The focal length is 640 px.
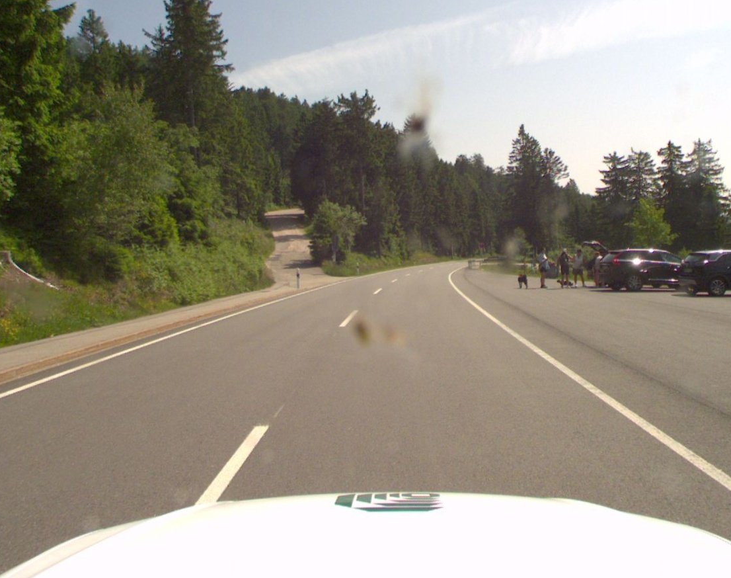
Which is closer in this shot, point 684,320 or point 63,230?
point 684,320

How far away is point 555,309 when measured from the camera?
661 inches

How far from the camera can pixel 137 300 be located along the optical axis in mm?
20562

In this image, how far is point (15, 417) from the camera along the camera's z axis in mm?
6556

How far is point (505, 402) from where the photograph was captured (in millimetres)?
6520

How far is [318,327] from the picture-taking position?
13.8 m

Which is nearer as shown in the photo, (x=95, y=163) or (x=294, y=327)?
(x=294, y=327)

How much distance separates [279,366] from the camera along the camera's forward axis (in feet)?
29.5

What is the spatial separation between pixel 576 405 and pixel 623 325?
23.7ft

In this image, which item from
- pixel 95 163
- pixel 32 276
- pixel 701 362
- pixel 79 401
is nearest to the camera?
pixel 79 401

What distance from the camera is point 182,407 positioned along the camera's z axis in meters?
6.64

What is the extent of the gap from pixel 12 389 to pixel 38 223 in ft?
44.9

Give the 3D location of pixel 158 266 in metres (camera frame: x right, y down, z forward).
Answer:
(-7.13, -0.79, 22.32)

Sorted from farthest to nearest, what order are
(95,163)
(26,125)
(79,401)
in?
(95,163), (26,125), (79,401)

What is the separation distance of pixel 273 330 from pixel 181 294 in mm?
10525

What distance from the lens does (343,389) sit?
735 cm

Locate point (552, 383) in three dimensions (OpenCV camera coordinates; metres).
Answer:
(2.14, 1.05, 7.35)

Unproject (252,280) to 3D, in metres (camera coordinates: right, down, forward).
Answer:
(-5.91, -0.51, 33.77)

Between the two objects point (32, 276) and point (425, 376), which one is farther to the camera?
point (32, 276)

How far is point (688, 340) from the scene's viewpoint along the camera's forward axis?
1052 cm

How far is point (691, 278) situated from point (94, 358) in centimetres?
1950

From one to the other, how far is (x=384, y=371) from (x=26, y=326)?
29.9 ft

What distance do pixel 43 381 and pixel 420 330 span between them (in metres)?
6.69
